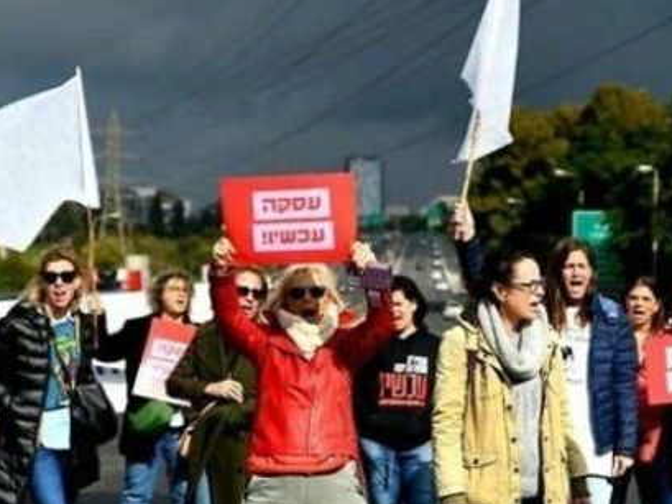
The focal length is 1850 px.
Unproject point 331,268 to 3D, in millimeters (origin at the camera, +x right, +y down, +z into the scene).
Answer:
(-19, 65, 7308)

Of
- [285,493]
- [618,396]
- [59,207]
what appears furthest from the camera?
[59,207]

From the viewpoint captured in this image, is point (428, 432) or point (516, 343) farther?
point (428, 432)

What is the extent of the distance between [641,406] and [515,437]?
1998 mm

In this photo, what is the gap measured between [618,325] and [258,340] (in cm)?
193

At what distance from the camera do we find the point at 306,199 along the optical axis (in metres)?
7.16

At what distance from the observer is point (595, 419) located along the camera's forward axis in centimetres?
822

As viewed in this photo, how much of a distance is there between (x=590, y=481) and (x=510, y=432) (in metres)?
0.93

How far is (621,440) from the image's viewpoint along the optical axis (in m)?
8.19

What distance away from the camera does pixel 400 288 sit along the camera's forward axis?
9.37 meters

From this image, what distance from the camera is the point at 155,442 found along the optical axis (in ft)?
34.6

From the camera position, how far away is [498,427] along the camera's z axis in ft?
24.3

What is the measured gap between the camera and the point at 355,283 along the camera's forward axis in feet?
23.5

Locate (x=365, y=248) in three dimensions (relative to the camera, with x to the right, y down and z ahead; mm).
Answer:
(115, -13, 7215)

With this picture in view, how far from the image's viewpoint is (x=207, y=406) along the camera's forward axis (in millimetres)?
8824

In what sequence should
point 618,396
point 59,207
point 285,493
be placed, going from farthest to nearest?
point 59,207, point 618,396, point 285,493

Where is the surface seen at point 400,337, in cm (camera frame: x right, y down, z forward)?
(33, 44, 950)

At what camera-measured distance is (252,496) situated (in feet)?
23.0

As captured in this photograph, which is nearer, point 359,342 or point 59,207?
point 359,342

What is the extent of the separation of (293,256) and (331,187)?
32 centimetres

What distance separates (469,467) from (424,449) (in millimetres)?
2002

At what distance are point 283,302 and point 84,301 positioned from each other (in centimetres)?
221
